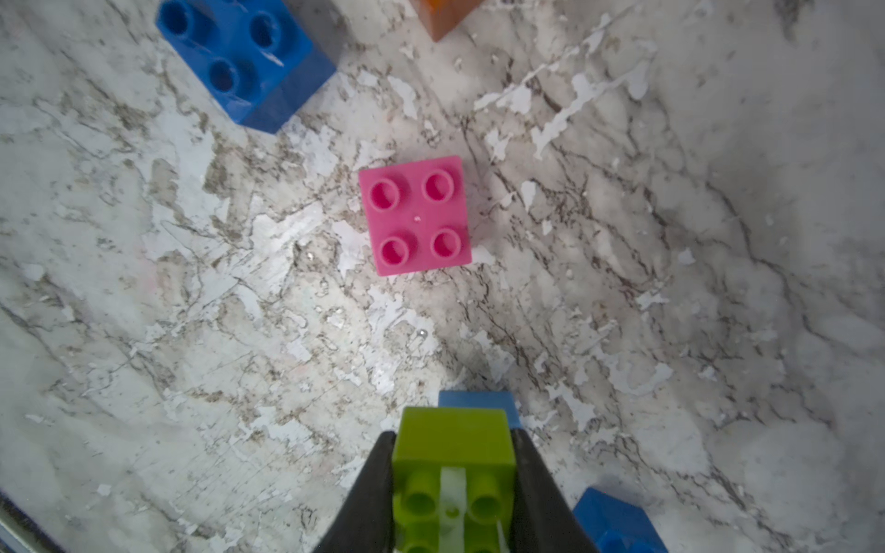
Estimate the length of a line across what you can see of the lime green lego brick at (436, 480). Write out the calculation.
True size ≈ 2.9 cm
Opposite edges: (394, 480), (514, 480)
Size in pixels = 514 - 394 = 120 px
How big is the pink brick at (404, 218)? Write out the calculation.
True size ≈ 3.0 cm
Opposite edges: (368, 224), (466, 209)
Size in pixels = √((466 - 368)² + (224 - 209)²) = 99 px
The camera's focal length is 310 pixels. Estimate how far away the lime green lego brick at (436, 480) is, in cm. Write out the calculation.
Depth = focal length · true size / size in pixels = 310 · 2.9 / 120 = 7.5 cm
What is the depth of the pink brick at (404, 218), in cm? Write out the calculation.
Depth = focal length · true size / size in pixels = 310 · 3.0 / 99 = 9.4 cm
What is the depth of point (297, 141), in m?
0.109
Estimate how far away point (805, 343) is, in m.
0.126
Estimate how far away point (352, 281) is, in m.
0.121
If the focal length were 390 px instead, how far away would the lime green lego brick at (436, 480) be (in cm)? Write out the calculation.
Depth = focal length · true size / size in pixels = 390 · 2.9 / 120 = 9.4 cm
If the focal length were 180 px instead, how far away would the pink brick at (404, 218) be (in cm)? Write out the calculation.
Depth = focal length · true size / size in pixels = 180 · 3.0 / 99 = 5.5 cm
